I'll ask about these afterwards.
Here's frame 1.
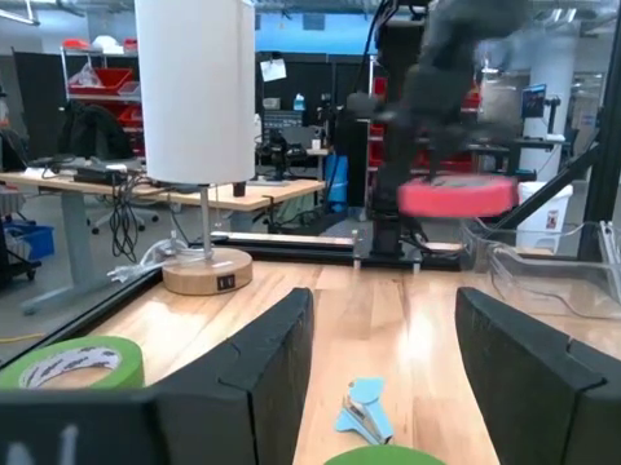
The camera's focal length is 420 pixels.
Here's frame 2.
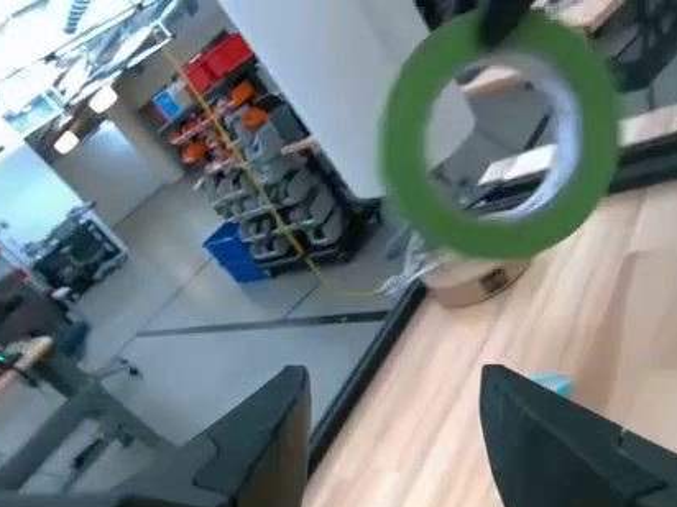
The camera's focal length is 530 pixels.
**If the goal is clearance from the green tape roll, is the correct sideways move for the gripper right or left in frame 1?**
right

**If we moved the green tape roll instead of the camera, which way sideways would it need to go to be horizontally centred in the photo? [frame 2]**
left

